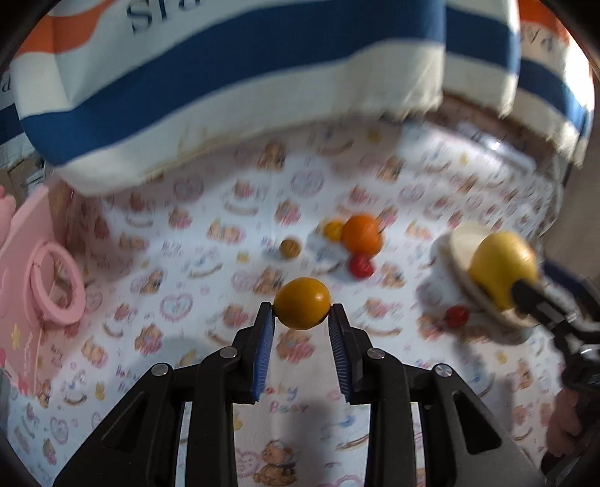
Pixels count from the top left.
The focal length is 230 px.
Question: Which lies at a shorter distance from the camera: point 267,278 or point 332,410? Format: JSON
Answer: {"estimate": "point 332,410"}

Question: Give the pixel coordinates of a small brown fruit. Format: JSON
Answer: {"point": [290, 248]}

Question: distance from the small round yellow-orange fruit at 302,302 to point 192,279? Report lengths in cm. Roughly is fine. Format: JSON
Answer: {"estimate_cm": 16}

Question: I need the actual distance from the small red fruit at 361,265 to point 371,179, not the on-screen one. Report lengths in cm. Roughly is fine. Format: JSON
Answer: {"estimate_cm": 10}

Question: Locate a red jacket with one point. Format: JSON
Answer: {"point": null}

